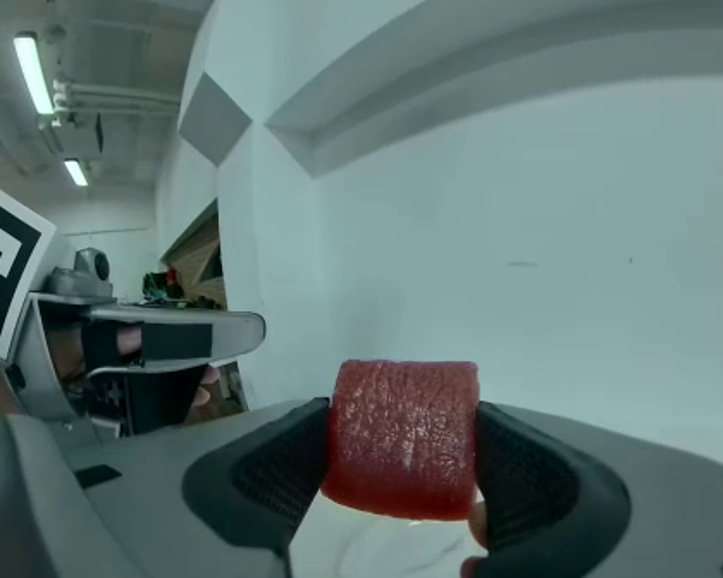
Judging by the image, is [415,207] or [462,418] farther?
[415,207]

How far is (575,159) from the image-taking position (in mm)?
280

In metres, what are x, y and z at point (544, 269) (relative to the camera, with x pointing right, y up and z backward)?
(0.290, 0.029, -0.348)

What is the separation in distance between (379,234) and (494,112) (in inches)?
13.93

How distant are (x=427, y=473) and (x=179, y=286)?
3751 mm

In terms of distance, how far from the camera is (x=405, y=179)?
51.9 cm

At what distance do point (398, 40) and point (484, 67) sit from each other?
167 mm

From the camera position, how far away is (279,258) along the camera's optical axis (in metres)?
0.715

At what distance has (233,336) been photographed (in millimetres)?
155

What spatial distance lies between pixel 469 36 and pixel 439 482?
1.981 ft

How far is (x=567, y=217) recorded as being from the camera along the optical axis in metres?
0.309

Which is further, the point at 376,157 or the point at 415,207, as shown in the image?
the point at 376,157

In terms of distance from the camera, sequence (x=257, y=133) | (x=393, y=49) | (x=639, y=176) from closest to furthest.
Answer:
(x=639, y=176)
(x=393, y=49)
(x=257, y=133)

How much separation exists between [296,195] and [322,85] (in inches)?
12.50

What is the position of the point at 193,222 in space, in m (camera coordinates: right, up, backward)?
(-1.152, 0.427, -1.639)

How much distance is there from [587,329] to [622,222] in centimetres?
17.4

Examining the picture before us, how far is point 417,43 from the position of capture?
0.358m

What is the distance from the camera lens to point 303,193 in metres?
0.751

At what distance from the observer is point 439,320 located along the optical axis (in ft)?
1.688

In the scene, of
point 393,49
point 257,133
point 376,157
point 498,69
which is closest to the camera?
point 498,69

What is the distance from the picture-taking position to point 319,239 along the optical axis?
2.542ft

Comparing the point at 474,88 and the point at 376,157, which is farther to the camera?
the point at 376,157

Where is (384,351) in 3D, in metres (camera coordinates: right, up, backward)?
(0.056, -0.159, -0.650)
